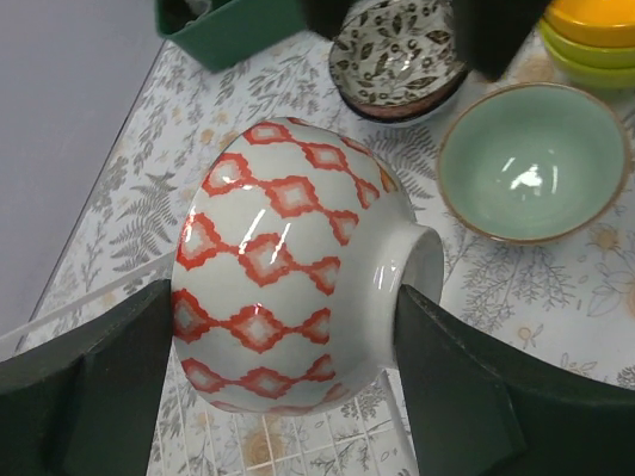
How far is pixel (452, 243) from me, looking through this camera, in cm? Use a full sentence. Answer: The distance from the camera to pixel (452, 243) is 39.5 cm.
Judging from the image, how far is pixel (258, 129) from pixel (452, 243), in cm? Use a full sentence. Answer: A straight line from pixel (258, 129) to pixel (452, 243) would be 27.7 cm long.
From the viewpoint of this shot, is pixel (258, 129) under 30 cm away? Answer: Yes.
